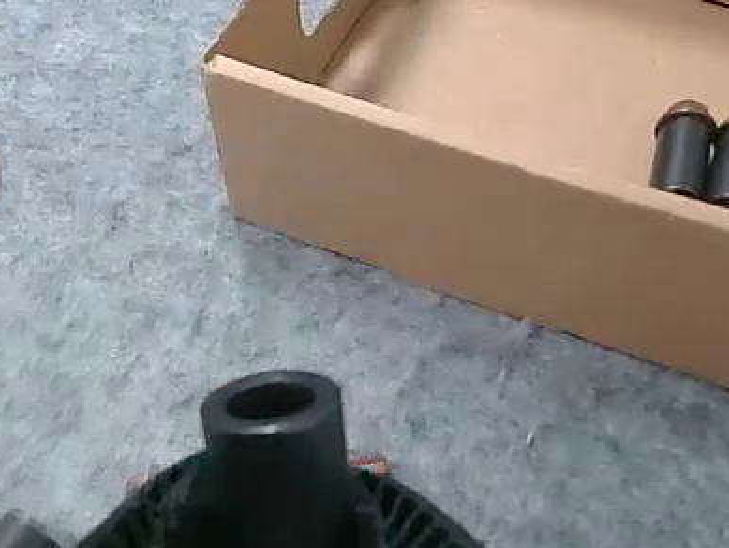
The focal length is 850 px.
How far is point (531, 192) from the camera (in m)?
0.219
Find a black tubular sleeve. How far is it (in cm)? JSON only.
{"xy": [282, 517], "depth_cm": 11.5}
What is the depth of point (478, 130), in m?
0.313
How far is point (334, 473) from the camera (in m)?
0.117
